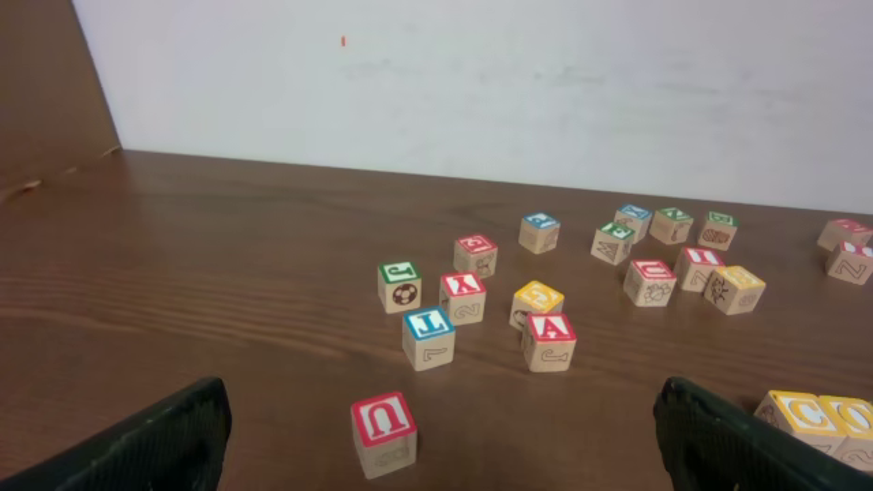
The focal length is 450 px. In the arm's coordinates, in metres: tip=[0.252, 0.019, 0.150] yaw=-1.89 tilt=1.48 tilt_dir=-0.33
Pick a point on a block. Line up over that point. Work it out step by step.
Block: pixel (383, 423)
Going straight down, the gripper lands: below the image
Offset right in the image ≈ -0.022 m
Offset up in the image ≈ 0.094 m
Image right, in the arm's axes = (cos(yaw), sin(yaw)) = (cos(-1.89), sin(-1.89)) = (-0.314, -0.949)
Image up, in the arm's axes = (-sin(yaw), cos(yaw)) = (0.949, -0.314)
Move = offset right × image right + offset up × image up = -0.022 × (-0.314, -0.949) + 0.094 × (0.949, -0.314) = (0.096, -0.009) m
Target = tip + move = (0.252, 0.019) + (0.096, -0.009) = (0.348, 0.010) m
Length of the move = √(0.096² + (-0.009)²) = 0.096 m
Lined up before the move (within 0.02 m)? 0.096 ≥ 0.02, so no
